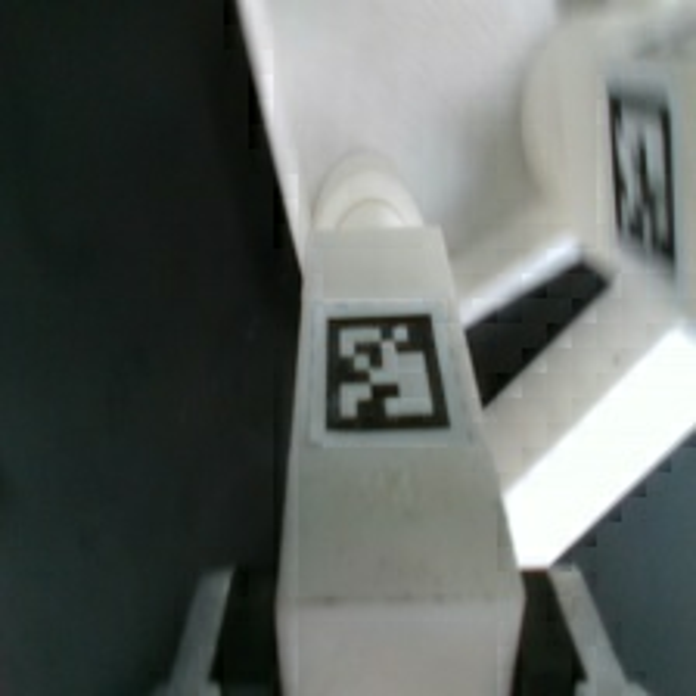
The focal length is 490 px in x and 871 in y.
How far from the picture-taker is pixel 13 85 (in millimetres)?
141

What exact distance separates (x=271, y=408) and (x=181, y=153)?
5.3 cm

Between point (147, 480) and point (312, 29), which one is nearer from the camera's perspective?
point (312, 29)

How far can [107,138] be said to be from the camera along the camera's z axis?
0.145 metres

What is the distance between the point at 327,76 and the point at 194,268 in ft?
0.174

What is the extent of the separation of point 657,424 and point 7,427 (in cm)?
20.0

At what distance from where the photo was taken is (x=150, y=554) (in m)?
0.170

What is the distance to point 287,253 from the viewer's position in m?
0.154

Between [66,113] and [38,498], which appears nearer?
[66,113]

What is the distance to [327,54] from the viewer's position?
14.5 cm

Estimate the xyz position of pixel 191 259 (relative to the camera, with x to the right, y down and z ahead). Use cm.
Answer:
(-5.0, -1.5, 15.3)

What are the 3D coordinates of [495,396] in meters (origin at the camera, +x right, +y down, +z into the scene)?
(0.049, 0.010, 0.169)

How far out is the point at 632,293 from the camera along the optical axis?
148 millimetres

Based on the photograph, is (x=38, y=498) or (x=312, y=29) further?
(x=38, y=498)

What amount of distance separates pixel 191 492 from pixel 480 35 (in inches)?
4.88

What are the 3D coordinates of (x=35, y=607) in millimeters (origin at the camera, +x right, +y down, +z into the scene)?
(-110, 52, 171)

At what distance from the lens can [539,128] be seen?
0.152 meters

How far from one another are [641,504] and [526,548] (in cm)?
6.4

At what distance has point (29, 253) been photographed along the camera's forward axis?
150 mm

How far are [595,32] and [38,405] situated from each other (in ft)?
0.575

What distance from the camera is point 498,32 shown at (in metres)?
0.146
